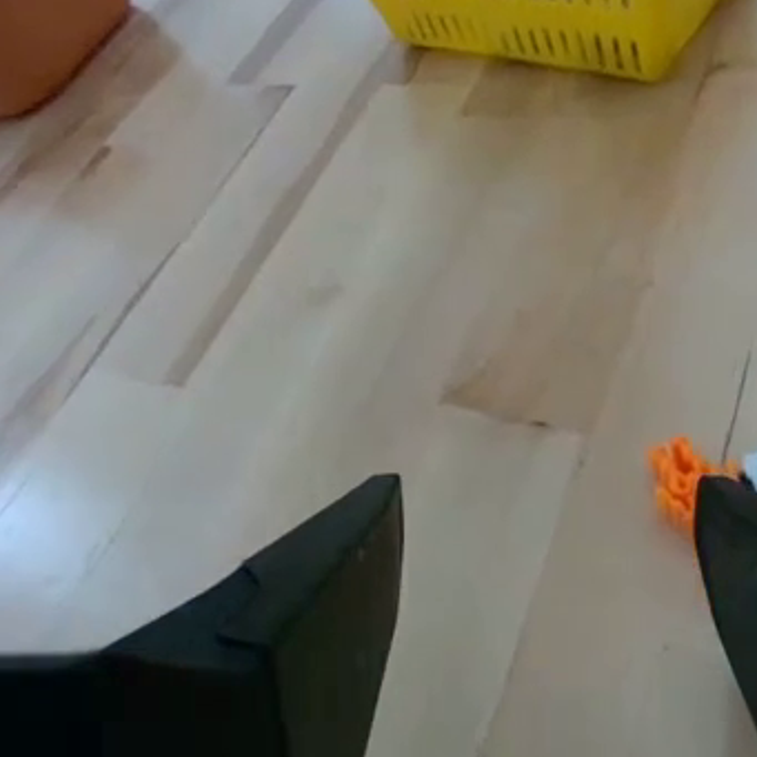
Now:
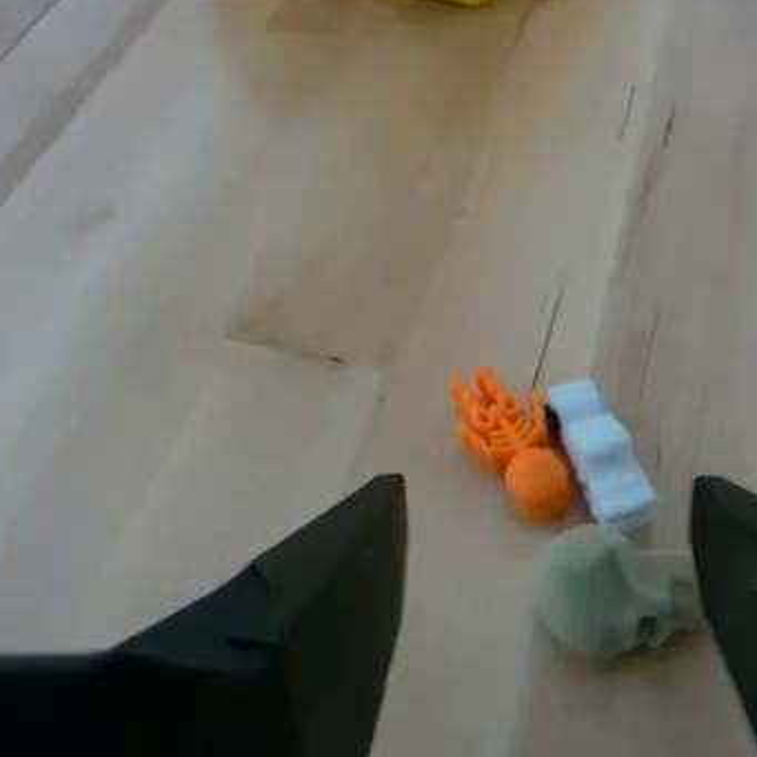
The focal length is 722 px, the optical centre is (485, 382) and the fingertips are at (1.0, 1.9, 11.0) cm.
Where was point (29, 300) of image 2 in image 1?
[277, 368]
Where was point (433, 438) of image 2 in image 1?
[633, 502]
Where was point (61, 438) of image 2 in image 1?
[305, 492]
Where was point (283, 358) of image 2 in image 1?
[491, 422]
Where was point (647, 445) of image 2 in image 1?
out of view
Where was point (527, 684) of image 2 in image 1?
[724, 746]
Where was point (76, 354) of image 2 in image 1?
[315, 416]
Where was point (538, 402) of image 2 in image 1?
[732, 470]
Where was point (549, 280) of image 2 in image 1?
[737, 349]
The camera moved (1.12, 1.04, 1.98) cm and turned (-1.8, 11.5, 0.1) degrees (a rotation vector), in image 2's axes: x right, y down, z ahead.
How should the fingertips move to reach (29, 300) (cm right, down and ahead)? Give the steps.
Match in image 1: (277, 368)
Lens distortion: small
Without the rotation = (277, 368) rotated by (1.8, -11.5, -0.1) degrees = (108, 344)
Parallax in x = 108 - 29 = 79 px
Pixels from centre = 108 - 485 = -377 px
Depth = (focal length * move right - pixels from centre * move ahead) / parallax = (722 * 1.12 - (-377) * 1.98) / 79 = (808.64 - (-746.46)) / 79 = 1555.1 / 79 = 19.7 cm
Right of the camera ~ -12.6 cm
Down from the camera ~ -2.2 cm
Offset = (right, down, depth) - fingertips = (-12.6, -2.2, 19.7) - (1.0, 1.9, 11.0) = (-13.6, -4.1, 8.7) cm
Between the fingers? no
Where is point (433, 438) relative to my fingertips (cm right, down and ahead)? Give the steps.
Match in image 1: (633, 502)
Lens distortion: small
Without the rotation = (633, 502) rotated by (1.8, -11.5, -0.1) degrees = (486, 476)
Parallax in x = 486 - 433 = 53 px
Pixels from centre = 486 - 485 = 1 px
Depth = (focal length * move right - pixels from centre * move ahead) / parallax = (722 * 1.12 - 1 * 1.98) / 53 = (808.64 - 1.98) / 53 = 806.66 / 53 = 15.2 cm
Right of the camera = (x - centre x) * depth / focal length = (433 - 485) * 15.2 / 722 = -1.1 cm
Down from the camera = (y - centre y) * depth / focal length = (438 - 382) * 15.2 / 722 = 1.2 cm
Offset = (right, down, depth) - fingertips = (-1.1, 1.2, 15.2) - (1.0, 1.9, 11.0) = (-2.1, -0.7, 4.2) cm
Between the fingers? no
